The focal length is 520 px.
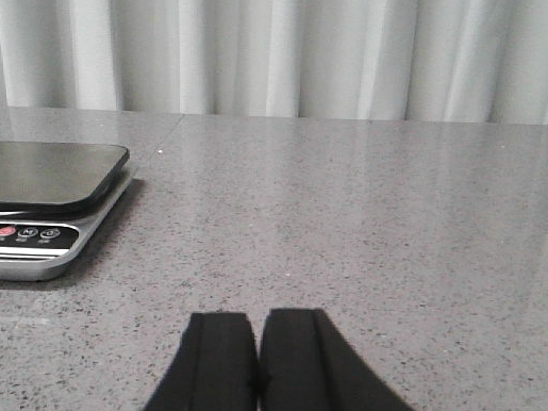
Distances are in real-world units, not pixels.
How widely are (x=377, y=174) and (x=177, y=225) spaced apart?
0.780 ft

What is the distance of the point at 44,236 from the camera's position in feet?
1.09

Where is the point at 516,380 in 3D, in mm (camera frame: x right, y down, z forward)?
(117, 85, 263)

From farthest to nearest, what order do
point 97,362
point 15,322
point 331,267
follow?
point 331,267 → point 15,322 → point 97,362

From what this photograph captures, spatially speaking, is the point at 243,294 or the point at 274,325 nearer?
the point at 274,325

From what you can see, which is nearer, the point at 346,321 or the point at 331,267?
the point at 346,321

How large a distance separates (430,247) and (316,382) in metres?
0.33

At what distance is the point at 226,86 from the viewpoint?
788 mm

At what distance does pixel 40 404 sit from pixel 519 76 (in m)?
0.77

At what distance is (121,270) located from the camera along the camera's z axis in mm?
339

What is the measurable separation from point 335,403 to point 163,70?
76.3 centimetres

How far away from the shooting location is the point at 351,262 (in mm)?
368

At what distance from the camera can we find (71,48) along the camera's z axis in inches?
30.52

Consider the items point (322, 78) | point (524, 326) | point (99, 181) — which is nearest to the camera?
point (524, 326)

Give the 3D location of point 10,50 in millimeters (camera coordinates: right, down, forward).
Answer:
(-387, -227, 756)

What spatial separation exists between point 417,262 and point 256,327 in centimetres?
13.9

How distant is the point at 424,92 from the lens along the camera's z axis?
2.581 feet

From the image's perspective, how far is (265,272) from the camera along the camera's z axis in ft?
1.14

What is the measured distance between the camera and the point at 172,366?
0.291 ft

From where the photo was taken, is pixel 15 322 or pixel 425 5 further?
pixel 425 5

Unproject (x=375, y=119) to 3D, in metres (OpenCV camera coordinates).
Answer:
(0.150, -0.128, 0.792)

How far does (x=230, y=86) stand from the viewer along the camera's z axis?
31.02 inches

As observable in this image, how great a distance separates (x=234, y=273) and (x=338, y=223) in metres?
0.12
